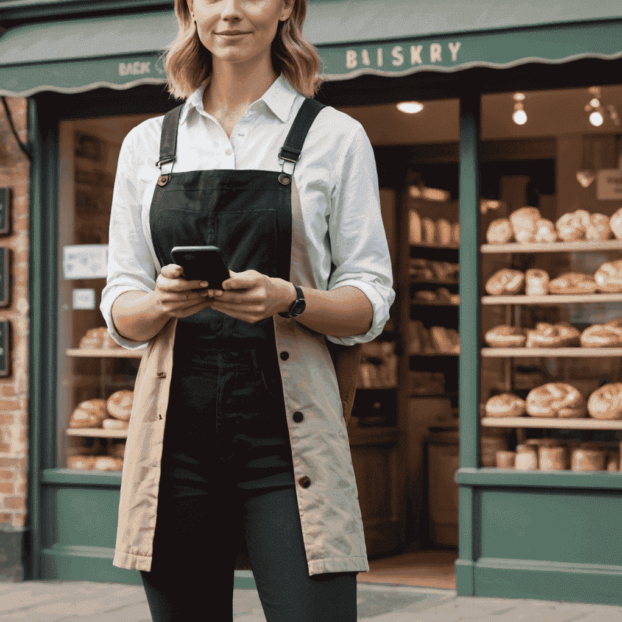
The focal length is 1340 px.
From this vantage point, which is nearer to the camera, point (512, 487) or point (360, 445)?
point (512, 487)

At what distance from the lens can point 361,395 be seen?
10.1 meters

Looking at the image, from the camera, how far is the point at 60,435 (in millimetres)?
9273

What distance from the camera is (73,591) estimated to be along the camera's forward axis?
8.64 m

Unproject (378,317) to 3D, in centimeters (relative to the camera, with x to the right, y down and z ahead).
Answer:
(13, 1, 262)

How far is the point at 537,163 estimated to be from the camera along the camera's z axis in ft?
27.7

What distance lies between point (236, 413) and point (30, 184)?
691 cm

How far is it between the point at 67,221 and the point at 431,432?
3.28m

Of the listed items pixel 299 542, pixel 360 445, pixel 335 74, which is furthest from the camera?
pixel 360 445

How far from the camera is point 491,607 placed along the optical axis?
7.87m

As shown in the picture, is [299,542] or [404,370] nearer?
[299,542]

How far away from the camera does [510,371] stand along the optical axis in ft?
28.0

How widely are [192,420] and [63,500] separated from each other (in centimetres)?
685

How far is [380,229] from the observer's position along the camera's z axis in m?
2.71

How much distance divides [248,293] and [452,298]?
26.1 ft

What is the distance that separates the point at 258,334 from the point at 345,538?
42 cm

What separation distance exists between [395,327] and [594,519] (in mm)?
2797

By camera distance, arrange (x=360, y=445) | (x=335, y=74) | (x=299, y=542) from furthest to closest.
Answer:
1. (x=360, y=445)
2. (x=335, y=74)
3. (x=299, y=542)

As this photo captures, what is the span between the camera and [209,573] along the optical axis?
2619 millimetres

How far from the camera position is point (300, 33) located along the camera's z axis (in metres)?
2.85

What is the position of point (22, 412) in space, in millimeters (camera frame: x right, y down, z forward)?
(-1978, 695, 9164)

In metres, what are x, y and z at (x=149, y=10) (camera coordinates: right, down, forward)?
(-1.09, -2.03, 8.98)

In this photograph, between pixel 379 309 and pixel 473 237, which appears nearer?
pixel 379 309
